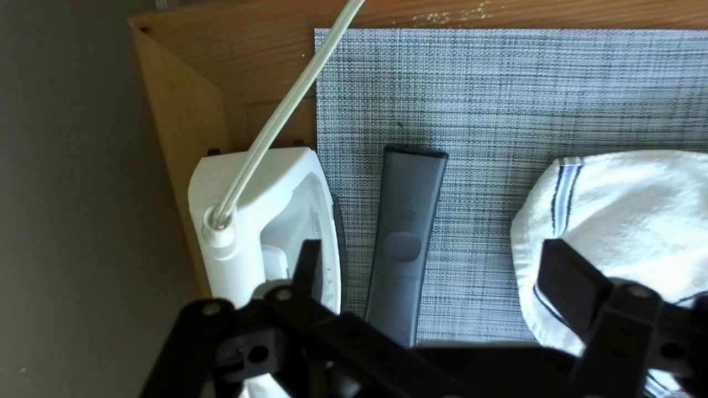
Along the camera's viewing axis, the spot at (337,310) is 0.357 m out.
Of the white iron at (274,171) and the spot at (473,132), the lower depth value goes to the white iron at (274,171).
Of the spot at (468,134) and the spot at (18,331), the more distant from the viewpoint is the spot at (18,331).
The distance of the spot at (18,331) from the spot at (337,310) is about 0.371 m.
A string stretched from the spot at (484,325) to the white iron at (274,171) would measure 0.255 m.
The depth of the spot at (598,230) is 0.343 m.
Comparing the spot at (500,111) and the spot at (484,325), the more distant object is the spot at (484,325).
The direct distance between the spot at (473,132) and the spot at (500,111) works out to 0.027 m.
